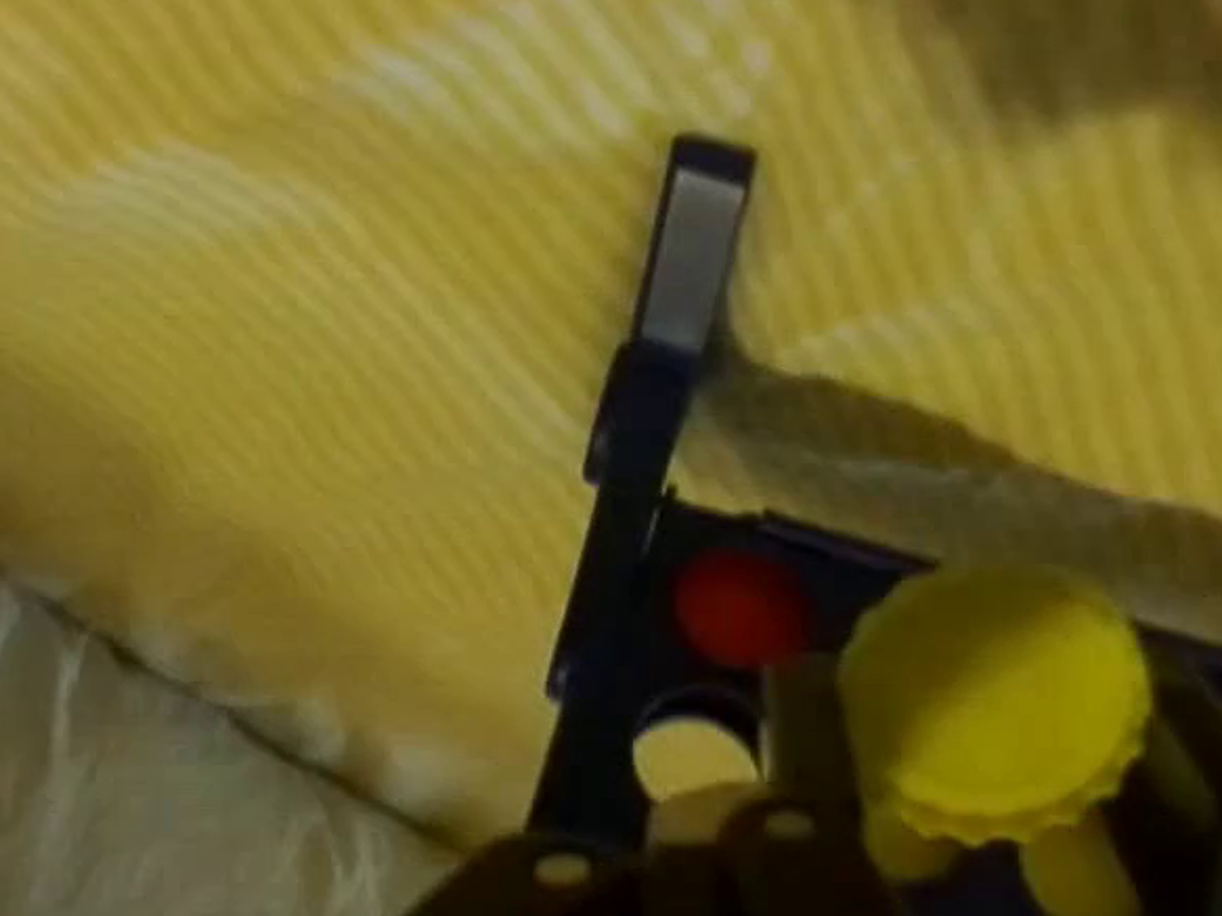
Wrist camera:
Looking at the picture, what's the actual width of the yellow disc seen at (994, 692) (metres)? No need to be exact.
0.03 metres
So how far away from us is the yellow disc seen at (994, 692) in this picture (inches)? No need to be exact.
6 inches
